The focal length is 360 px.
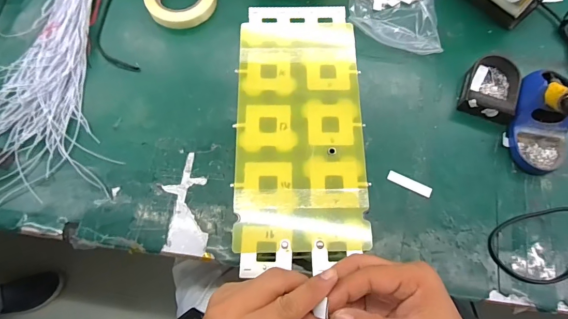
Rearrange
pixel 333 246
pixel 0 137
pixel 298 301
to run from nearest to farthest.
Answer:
pixel 298 301
pixel 333 246
pixel 0 137

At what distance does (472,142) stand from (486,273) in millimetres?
190

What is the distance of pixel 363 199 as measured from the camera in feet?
1.192

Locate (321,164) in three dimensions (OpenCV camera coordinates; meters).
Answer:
(0.040, 0.005, 0.378)

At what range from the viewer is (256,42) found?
17.03 inches

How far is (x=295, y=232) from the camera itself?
13.94 inches

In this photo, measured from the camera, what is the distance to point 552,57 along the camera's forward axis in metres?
0.566

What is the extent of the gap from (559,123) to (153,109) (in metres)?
0.607

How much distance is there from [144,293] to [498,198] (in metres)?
1.330

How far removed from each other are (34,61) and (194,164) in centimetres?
30.3

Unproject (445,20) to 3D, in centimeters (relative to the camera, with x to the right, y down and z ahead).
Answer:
(27.3, -23.6, 59.9)

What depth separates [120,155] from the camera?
1.763 ft

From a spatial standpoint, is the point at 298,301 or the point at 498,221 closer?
the point at 298,301

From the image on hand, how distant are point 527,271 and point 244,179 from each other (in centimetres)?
39.8

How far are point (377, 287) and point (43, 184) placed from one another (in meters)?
0.490

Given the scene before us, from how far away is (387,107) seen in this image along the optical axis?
55.3 cm

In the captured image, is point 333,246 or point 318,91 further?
point 318,91

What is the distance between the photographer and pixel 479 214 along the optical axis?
49.4 cm

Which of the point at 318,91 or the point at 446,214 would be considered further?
the point at 446,214

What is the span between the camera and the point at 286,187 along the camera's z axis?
0.371 metres

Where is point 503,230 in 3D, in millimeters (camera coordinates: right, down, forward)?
(306, 99, 483)

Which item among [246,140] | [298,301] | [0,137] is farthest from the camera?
[0,137]

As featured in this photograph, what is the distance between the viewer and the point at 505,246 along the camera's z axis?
0.475 metres
